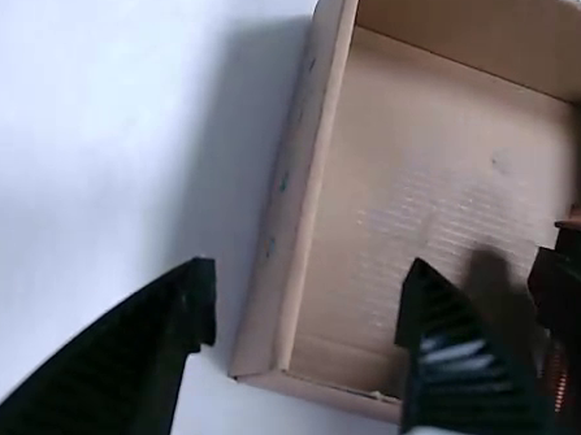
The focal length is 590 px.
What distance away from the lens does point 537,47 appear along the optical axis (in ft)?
0.837

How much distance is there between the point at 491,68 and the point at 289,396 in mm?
170

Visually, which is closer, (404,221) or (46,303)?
(46,303)

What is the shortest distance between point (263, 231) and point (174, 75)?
2.97 inches

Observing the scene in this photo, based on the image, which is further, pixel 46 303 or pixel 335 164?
pixel 335 164

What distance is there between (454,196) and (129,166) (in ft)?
0.446

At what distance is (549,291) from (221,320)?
11.7 centimetres

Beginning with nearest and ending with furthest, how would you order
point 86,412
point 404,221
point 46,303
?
point 86,412
point 46,303
point 404,221

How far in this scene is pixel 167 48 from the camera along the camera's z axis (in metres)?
0.238

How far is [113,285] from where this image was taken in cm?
20.1

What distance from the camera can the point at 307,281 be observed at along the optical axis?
224mm

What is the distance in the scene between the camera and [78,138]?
21.4 centimetres

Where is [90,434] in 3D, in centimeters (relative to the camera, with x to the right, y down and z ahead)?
(-2.8, 3.0, 8.2)

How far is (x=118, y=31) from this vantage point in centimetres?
23.4

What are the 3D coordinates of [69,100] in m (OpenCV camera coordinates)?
(-0.084, -0.045, 0.218)

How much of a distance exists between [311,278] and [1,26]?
155 mm

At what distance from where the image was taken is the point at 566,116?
11.19 inches

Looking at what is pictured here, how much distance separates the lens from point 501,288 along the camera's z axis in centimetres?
24.6

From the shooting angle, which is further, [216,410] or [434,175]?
[434,175]

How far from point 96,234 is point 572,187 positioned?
20.8 cm

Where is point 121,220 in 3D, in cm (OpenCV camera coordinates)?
(-6.1, 0.1, 20.9)

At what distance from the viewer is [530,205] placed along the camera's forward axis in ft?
0.873

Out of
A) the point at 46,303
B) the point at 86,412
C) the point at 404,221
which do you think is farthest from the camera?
the point at 404,221
